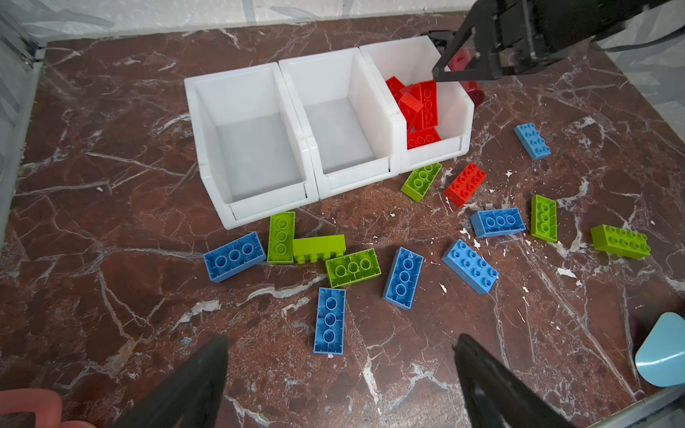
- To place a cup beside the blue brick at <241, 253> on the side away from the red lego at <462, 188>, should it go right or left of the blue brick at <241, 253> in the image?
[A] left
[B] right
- A
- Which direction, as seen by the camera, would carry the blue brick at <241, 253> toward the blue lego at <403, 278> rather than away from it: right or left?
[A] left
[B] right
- B
